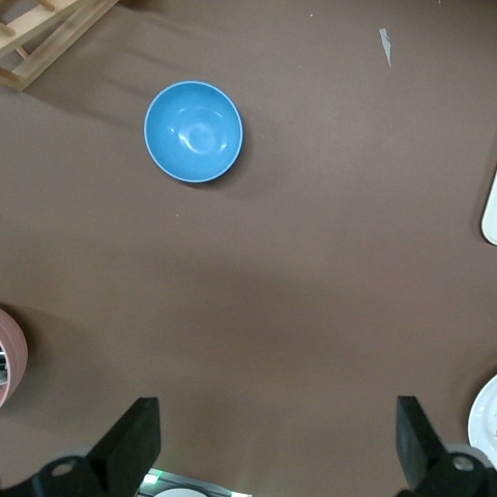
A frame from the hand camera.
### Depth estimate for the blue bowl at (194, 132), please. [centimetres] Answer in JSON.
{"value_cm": 57.9}

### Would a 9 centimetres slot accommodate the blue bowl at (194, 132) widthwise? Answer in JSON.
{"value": false}

